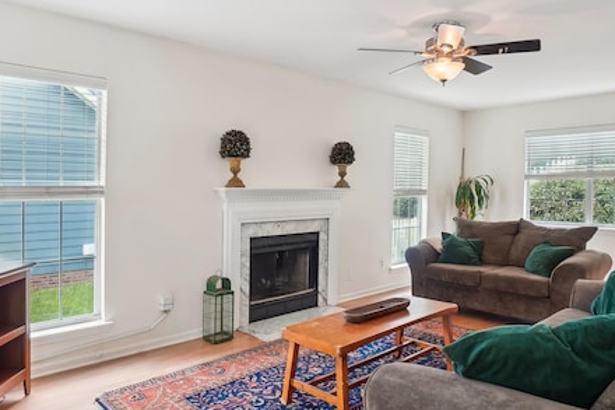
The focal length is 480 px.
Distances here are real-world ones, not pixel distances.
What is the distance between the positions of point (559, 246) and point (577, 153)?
1.94m

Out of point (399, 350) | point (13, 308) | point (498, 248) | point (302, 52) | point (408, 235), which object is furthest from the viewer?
point (408, 235)

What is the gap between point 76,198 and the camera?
337 cm

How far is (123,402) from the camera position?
109 inches

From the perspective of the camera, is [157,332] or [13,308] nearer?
[13,308]

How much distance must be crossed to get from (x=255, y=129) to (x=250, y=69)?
0.54 m

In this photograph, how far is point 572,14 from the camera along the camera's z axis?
3173 millimetres

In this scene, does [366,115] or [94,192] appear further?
[366,115]

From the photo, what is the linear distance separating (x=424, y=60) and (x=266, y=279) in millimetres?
2452

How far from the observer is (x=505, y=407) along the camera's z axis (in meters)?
1.34

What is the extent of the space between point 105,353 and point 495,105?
18.4 ft

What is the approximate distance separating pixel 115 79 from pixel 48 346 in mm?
1925

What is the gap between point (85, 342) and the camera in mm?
3388

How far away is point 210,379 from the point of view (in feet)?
10.2

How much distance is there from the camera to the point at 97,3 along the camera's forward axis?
10.1ft

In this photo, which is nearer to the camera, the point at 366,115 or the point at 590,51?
the point at 590,51

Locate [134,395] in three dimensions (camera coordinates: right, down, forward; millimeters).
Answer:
(-1046, 1153, 2868)

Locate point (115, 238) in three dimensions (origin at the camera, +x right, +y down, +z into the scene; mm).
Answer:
(-1420, 250, 3534)

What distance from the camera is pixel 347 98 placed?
17.4ft

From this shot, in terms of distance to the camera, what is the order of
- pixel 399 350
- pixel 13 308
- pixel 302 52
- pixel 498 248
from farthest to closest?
pixel 498 248 → pixel 302 52 → pixel 399 350 → pixel 13 308

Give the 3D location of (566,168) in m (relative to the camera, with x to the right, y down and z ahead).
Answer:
(3.28, -0.46, 6.04)

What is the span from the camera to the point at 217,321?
397 centimetres

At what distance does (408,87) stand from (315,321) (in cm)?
343
